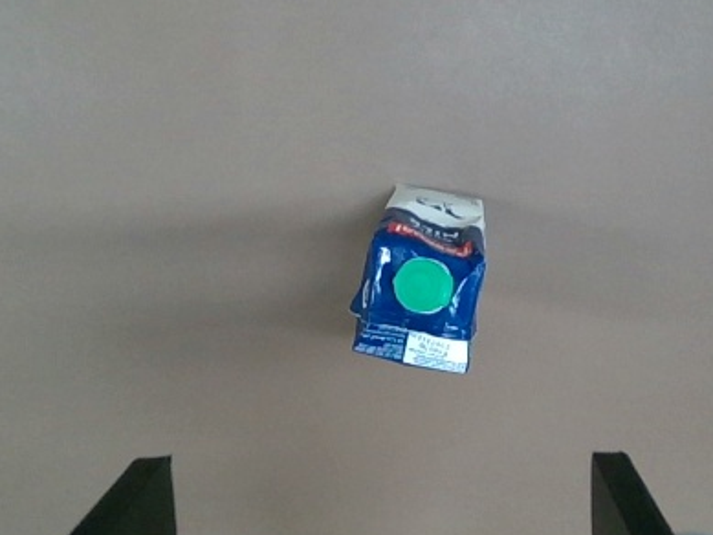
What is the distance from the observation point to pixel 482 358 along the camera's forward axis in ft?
2.069

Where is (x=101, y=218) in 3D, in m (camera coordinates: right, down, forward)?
(-0.220, -0.044, 0.640)

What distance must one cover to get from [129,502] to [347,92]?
1.615ft

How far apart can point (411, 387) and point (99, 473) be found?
0.300 m

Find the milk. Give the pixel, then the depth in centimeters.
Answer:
[426,286], 41.1 centimeters

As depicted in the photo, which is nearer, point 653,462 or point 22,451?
point 653,462

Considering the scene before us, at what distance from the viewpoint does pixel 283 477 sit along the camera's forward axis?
0.676 metres

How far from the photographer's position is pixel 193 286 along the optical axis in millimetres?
645

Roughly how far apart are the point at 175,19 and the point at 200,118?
8.4 centimetres

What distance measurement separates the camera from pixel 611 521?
13.8 cm

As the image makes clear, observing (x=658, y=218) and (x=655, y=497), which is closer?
(x=658, y=218)

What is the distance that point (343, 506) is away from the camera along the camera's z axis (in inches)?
26.65

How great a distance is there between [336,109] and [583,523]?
0.438m

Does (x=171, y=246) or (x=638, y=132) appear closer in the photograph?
(x=638, y=132)

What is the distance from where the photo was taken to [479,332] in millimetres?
626

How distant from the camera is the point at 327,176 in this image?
610mm

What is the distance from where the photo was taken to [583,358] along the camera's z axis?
24.43 inches

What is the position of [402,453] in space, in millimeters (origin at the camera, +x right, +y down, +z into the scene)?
(43, 168, 659)
